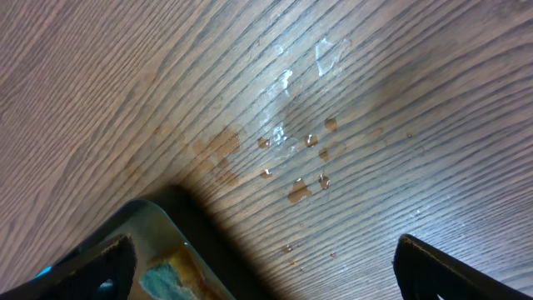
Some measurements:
- the sponge near (171, 279) horizontal side vs hand: Left
- the sponge near (171, 279) offset from the fingertips along pointing direction: 0.102 m
